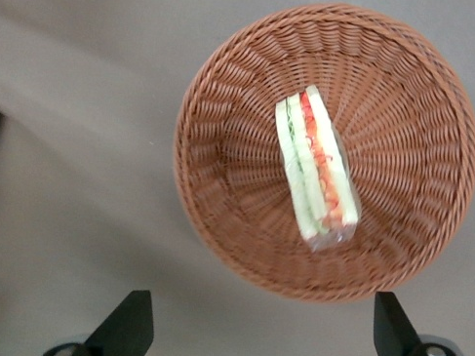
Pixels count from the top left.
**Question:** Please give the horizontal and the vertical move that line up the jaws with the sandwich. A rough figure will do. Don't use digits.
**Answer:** Right by three centimetres and up by three centimetres

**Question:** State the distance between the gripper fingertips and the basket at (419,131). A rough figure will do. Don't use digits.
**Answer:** Twenty-nine centimetres

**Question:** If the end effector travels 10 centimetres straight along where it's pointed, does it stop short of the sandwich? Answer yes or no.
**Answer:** Yes

